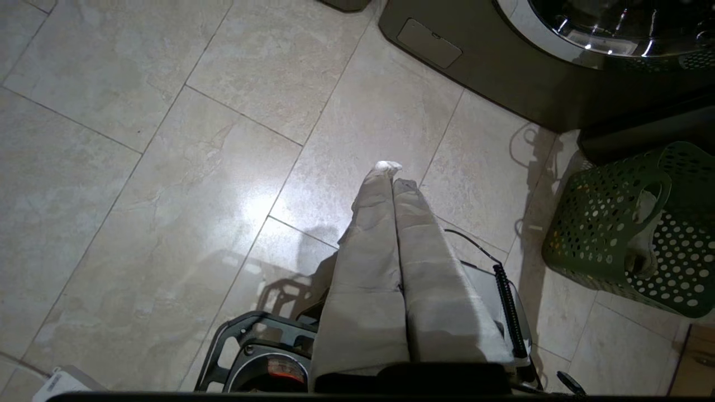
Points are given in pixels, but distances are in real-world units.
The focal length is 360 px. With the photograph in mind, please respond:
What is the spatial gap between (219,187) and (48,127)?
43.3 centimetres

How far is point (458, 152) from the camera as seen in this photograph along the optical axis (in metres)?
1.085

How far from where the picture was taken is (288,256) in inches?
38.74

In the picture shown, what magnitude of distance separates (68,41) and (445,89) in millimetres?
1013

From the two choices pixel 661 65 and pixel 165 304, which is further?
pixel 165 304

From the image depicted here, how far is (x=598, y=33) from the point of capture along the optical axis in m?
0.728

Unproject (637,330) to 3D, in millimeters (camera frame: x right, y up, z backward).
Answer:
(922, -409, -1173)

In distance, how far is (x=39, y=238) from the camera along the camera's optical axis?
884 millimetres

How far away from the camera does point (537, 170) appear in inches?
44.51

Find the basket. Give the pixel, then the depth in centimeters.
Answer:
(609, 224), 89.9 centimeters

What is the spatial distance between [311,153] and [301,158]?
30mm

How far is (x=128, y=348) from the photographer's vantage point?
2.964ft

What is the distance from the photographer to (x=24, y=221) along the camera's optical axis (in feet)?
2.892

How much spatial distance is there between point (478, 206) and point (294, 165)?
55.6 cm

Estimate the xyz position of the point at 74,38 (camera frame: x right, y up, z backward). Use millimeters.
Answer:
(-715, 426, -923)

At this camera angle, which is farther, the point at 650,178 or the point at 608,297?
the point at 608,297

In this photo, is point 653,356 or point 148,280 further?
point 653,356

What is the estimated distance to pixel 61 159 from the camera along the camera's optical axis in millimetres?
903
